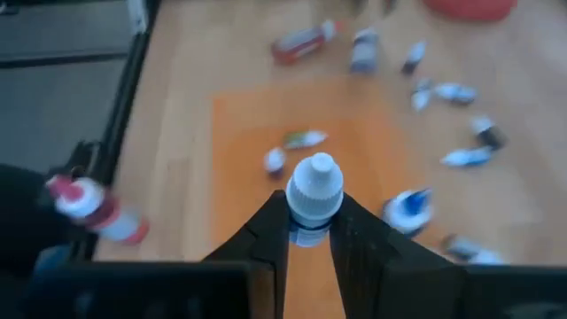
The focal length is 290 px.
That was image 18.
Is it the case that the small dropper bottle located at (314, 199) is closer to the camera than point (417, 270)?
no
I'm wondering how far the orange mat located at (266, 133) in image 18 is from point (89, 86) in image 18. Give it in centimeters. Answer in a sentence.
The orange mat located at (266, 133) in image 18 lies at a distance from point (89, 86) in image 18 of about 167.5 cm.
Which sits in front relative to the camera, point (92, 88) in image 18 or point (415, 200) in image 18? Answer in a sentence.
Point (92, 88) in image 18 and point (415, 200) in image 18 differ in depth, and the closer of them is point (415, 200) in image 18.
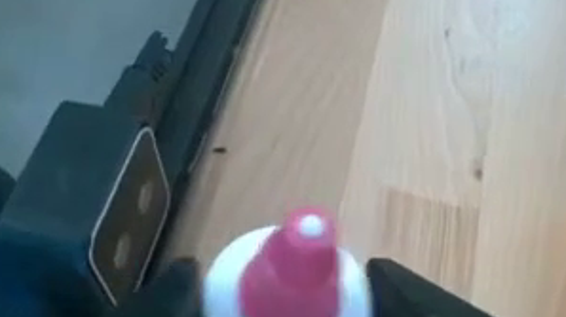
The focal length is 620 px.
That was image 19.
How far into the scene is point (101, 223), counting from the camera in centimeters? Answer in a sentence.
Point (101, 223) appears at a camera distance of 14.2 cm.
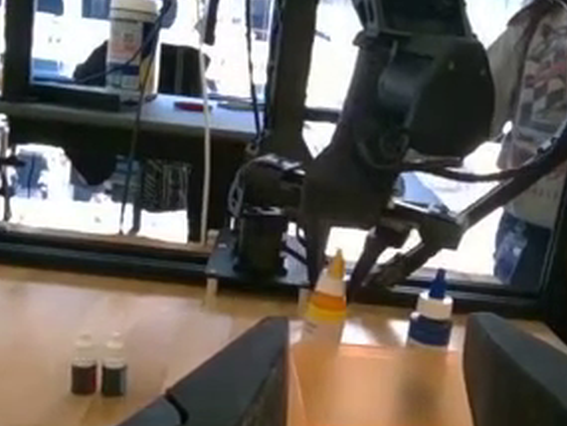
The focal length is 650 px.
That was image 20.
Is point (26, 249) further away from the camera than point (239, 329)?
yes
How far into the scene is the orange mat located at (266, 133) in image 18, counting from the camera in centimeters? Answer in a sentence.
The orange mat located at (266, 133) in image 18 lies at roughly 37.1 cm from the camera.
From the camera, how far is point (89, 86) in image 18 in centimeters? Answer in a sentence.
The range from the camera to point (89, 86) in image 18 is 160.2 cm.
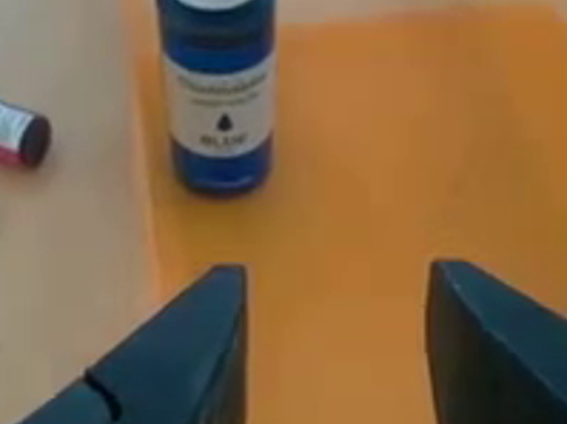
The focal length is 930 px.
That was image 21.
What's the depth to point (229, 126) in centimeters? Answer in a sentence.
From where the picture was taken, point (229, 126) is about 28.4 cm away.
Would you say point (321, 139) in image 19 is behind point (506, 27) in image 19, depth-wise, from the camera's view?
no
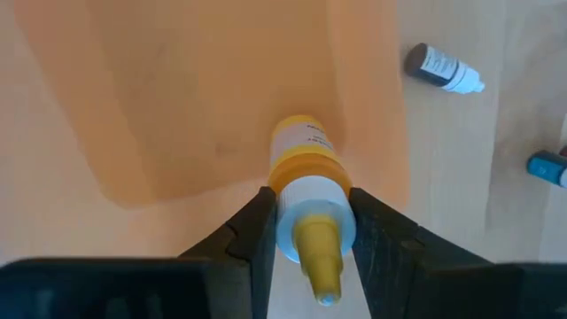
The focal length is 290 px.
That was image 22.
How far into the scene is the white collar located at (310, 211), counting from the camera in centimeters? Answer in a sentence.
The depth of the white collar located at (310, 211) is 9.0 cm.
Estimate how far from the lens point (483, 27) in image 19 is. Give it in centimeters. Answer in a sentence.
From where the picture was taken, point (483, 27) in image 19 is about 26.9 cm away.
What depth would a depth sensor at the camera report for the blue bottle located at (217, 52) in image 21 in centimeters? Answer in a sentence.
The z-distance from the camera to the blue bottle located at (217, 52) in image 21 is 26.0 cm.
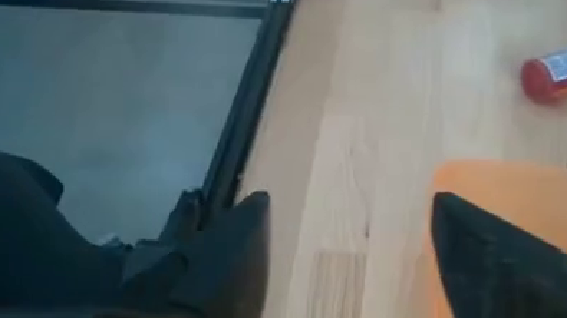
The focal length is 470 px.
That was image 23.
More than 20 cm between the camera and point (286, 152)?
yes
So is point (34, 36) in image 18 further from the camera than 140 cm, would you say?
yes
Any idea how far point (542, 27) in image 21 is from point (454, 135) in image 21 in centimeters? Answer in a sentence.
The segment joining point (542, 27) in image 21 and point (454, 135) in image 21 has a length of 7.5 cm.
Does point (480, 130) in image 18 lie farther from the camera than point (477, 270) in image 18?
yes
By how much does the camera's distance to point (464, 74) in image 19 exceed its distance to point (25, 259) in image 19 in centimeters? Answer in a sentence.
The extra depth of point (464, 74) in image 19 over point (25, 259) in image 19 is 11.2 cm.
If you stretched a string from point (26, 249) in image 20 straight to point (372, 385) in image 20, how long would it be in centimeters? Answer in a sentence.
The estimated distance from point (372, 385) in image 20 to point (26, 249) in image 20 is 44.0 cm.
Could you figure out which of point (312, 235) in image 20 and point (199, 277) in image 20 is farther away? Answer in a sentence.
Comparing how far point (312, 235) in image 20 and point (199, 277) in image 20 are from the camera, the farther is point (199, 277) in image 20.
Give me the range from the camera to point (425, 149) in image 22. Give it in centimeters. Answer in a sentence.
The camera depth at point (425, 149) in image 22 is 19.5 cm.
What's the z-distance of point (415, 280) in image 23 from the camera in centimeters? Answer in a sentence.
The range from the camera to point (415, 280) in image 23 is 29.2 cm.
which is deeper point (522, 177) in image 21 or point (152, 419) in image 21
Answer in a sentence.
Depth comparison of point (522, 177) in image 21 and point (152, 419) in image 21: the farther is point (522, 177) in image 21.
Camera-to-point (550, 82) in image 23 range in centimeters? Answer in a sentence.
The camera is separated from point (550, 82) in image 23 by 34.0 cm.
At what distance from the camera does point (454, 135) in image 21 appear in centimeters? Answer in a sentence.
The distance between the camera and point (454, 135) in image 21 comes out to 33.6 cm.
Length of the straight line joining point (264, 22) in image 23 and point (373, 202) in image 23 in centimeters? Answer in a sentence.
The estimated distance from point (373, 202) in image 23 to point (264, 22) in image 23 is 22.2 cm.
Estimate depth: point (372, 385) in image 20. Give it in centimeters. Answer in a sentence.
Point (372, 385) in image 20 sits 55.9 cm from the camera.
